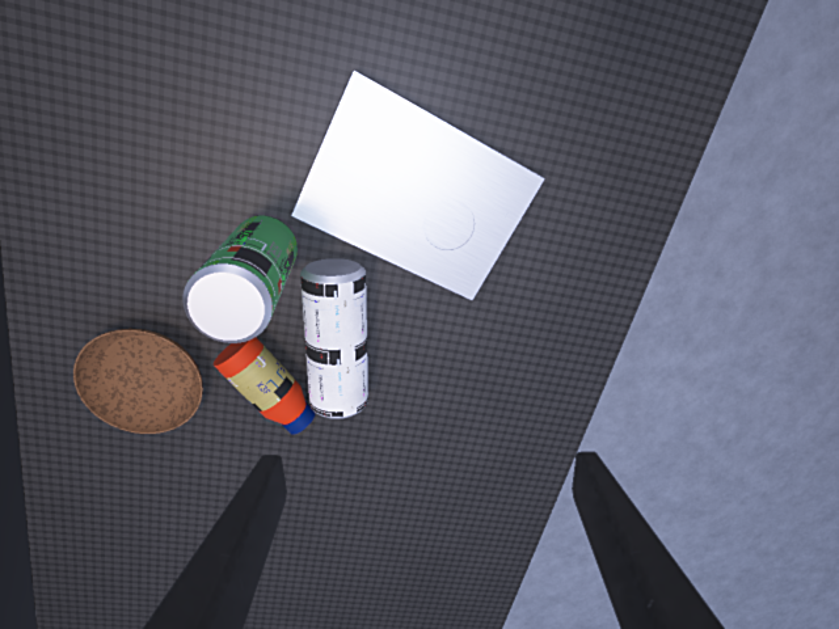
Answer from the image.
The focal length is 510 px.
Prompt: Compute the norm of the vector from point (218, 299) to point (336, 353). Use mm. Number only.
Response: 131

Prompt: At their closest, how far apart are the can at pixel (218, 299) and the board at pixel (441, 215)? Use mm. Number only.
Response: 11

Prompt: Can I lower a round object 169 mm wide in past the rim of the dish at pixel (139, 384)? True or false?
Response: False

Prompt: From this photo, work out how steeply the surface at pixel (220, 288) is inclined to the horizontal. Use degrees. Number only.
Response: 0

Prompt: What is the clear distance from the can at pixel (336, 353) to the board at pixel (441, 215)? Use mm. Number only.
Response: 12

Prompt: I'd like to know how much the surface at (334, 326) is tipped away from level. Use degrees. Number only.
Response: 3

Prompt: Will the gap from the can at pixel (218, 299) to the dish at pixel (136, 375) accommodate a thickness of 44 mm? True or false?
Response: True

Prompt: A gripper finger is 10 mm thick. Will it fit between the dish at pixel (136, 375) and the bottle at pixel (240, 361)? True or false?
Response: True

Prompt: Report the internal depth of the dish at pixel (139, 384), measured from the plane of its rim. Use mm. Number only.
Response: 18

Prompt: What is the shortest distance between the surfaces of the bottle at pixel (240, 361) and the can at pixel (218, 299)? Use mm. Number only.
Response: 50

